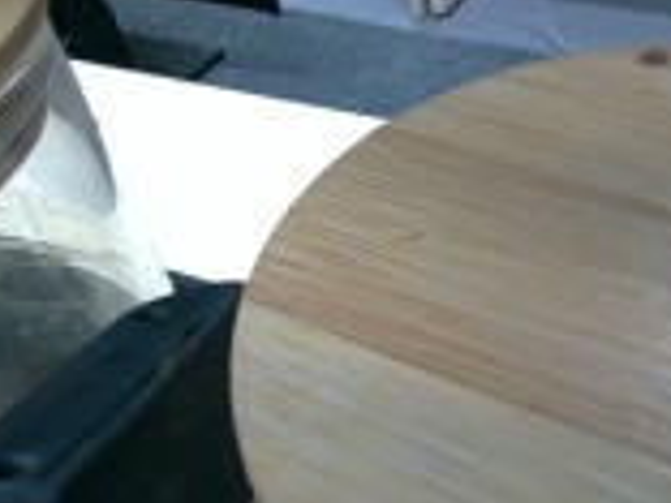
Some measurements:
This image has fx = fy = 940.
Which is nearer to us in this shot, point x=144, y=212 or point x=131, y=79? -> point x=144, y=212
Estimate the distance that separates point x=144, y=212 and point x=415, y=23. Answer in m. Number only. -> 1.470
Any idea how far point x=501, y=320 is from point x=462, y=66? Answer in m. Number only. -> 1.615
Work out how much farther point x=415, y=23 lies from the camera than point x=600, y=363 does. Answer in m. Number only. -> 1.704
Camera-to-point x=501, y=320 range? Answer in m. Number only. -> 0.065
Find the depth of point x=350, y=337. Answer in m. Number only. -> 0.067
